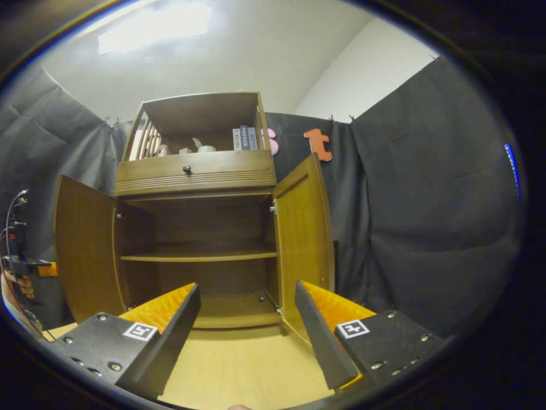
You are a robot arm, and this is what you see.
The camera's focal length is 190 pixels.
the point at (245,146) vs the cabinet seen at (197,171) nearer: the cabinet seen at (197,171)
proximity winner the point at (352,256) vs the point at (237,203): the point at (237,203)
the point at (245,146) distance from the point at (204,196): 44.0 cm
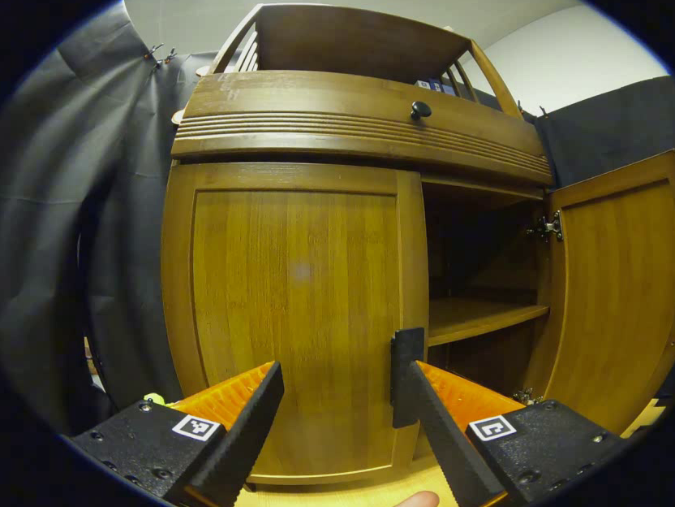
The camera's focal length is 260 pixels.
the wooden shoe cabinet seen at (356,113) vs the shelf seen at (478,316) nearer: the wooden shoe cabinet
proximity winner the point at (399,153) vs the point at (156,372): the point at (399,153)
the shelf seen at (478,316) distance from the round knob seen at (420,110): 33.4 cm
